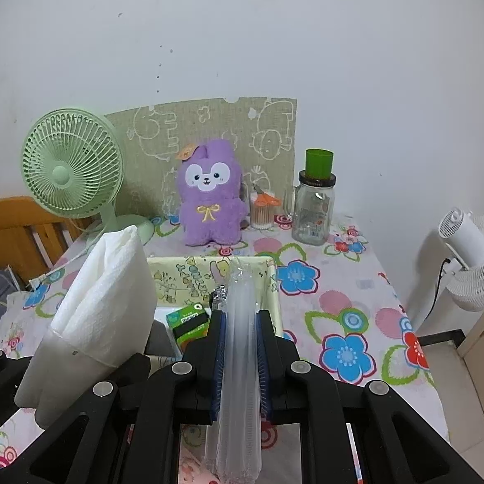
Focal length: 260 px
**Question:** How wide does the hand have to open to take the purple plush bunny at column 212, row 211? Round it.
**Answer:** 12 cm, roughly.

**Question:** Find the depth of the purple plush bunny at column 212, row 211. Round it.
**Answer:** Approximately 49 cm.

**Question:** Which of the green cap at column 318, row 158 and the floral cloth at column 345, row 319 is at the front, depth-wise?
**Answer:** Going with the floral cloth.

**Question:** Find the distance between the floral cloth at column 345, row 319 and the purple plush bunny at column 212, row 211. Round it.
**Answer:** About 31 cm.

